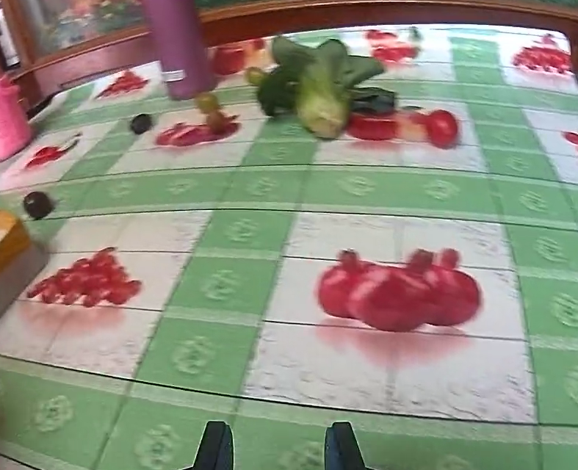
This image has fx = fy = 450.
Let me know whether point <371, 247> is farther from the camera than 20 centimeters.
yes
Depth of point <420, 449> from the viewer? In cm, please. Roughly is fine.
~16 centimeters
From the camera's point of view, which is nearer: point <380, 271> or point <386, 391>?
point <386, 391>
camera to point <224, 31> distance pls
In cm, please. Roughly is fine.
~120 centimeters
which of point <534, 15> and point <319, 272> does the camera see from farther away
point <534, 15>
